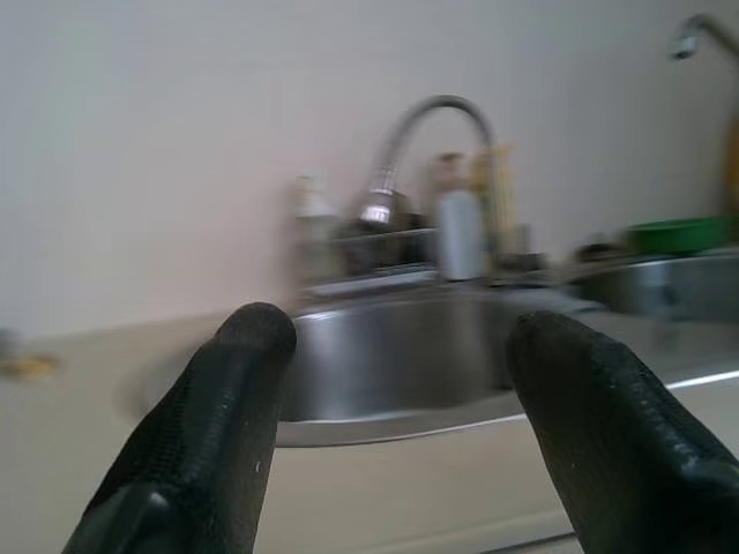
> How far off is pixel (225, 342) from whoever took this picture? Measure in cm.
8.0 cm or so.
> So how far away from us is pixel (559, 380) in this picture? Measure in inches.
It's roughly 3.2 in from the lens.
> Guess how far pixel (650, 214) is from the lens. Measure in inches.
Looks like 32.6 in.
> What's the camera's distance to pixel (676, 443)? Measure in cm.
5.9 cm, roughly.
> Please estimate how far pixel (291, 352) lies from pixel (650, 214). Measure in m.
Close to 0.893 m.
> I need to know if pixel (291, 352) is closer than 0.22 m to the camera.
yep
